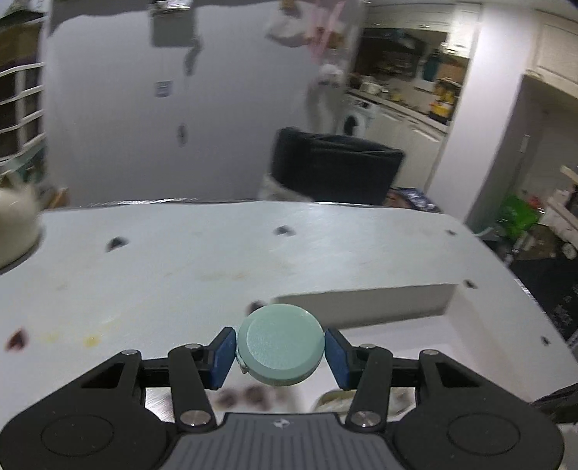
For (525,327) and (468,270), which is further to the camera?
(468,270)

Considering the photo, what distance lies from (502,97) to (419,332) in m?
1.717

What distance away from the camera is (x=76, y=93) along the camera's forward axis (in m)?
0.704

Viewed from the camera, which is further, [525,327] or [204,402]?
[525,327]

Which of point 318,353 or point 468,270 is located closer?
point 318,353

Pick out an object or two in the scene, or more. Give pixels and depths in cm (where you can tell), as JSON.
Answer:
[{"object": "dark chair", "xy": [335, 170], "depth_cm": 70.2}, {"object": "pale green round disc", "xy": [280, 344], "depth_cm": 12.5}, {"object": "cream cat-shaped ceramic", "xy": [2, 227]}, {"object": "white box", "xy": [363, 304], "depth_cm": 31.1}]

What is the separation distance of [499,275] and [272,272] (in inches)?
19.82

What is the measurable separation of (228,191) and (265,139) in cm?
24.7

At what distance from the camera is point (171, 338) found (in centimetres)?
25.6

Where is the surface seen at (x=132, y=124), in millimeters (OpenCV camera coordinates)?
(-540, -401, 855)

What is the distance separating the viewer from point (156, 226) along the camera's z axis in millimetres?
402

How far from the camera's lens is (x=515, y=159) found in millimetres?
1398

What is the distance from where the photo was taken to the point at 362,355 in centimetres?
9.8

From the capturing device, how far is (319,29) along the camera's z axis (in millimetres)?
834

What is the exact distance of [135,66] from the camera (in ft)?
2.440

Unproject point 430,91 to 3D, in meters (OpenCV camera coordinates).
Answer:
(1.339, -1.403, 2.289)

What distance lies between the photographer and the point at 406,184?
212.3cm

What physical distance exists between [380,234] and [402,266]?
0.288ft
